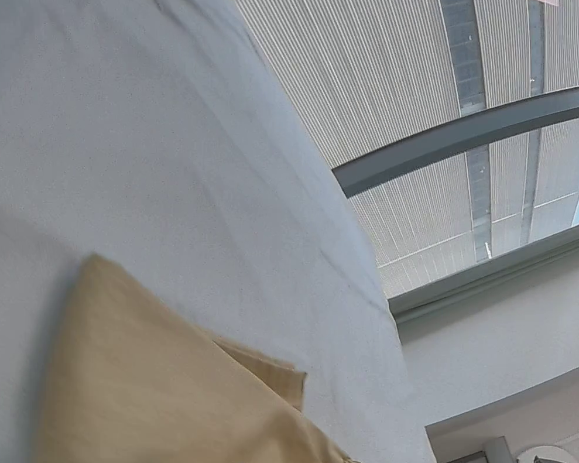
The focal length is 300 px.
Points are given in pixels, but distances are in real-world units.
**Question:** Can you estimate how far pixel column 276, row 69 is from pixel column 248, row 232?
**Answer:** 38.0 in

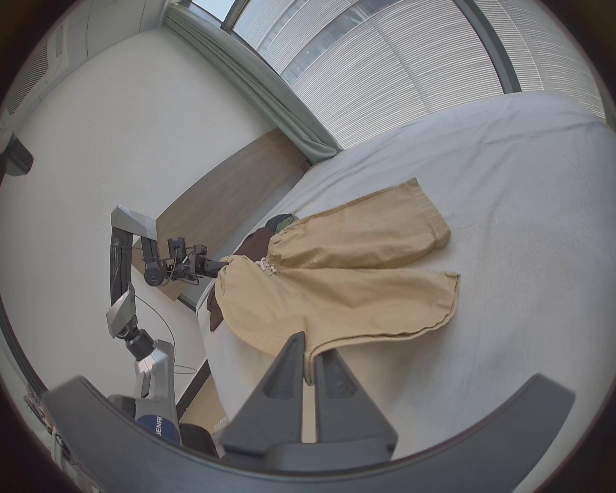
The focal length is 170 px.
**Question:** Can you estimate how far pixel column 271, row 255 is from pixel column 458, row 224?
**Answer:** 17.1 in

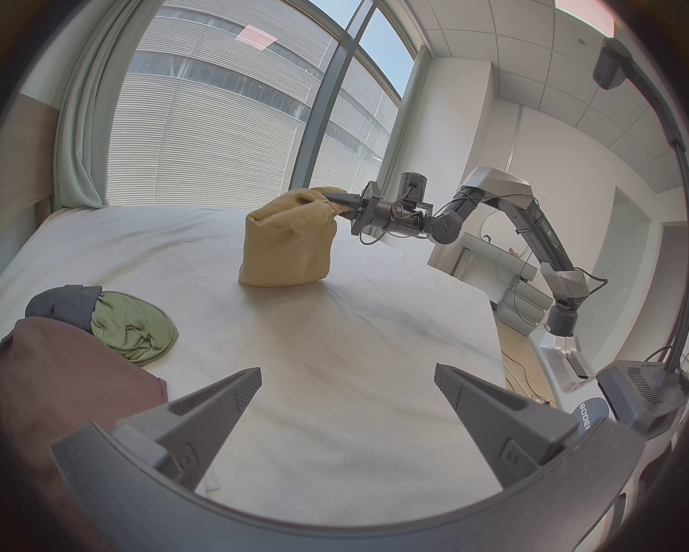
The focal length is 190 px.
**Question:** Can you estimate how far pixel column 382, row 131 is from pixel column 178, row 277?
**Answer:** 89.0 in

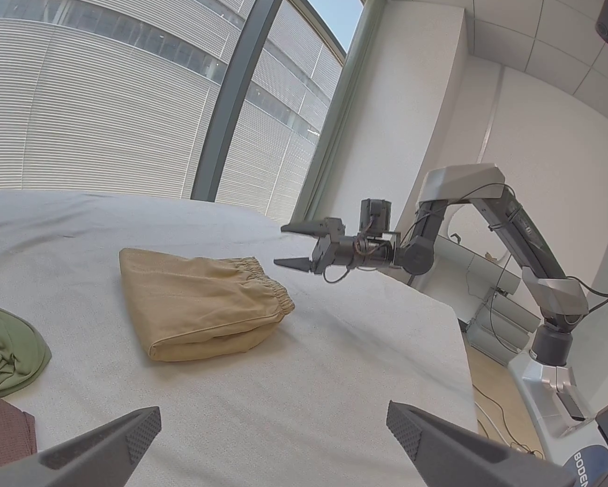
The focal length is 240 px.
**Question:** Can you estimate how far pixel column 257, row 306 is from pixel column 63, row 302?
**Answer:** 11.2 in

